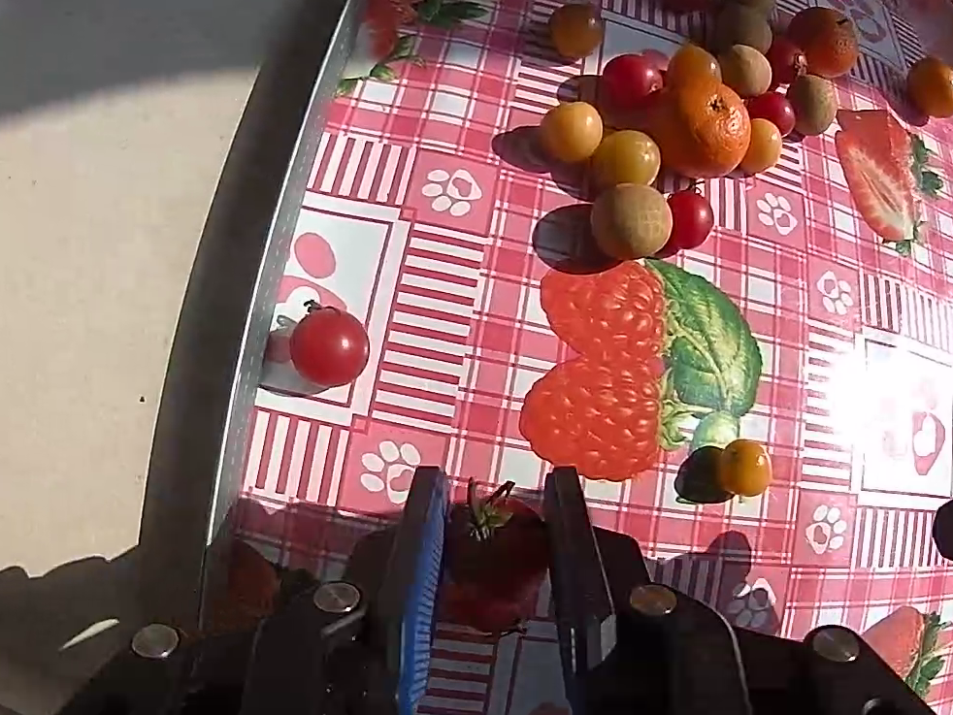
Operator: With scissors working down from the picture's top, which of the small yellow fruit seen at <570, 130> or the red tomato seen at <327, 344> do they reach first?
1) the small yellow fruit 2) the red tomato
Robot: 1)
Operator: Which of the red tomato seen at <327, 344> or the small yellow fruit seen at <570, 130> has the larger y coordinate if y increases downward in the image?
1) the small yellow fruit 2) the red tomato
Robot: 2)
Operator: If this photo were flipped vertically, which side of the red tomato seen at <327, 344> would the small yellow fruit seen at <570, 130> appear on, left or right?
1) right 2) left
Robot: 1)
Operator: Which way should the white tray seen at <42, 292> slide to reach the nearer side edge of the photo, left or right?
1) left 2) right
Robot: 1)
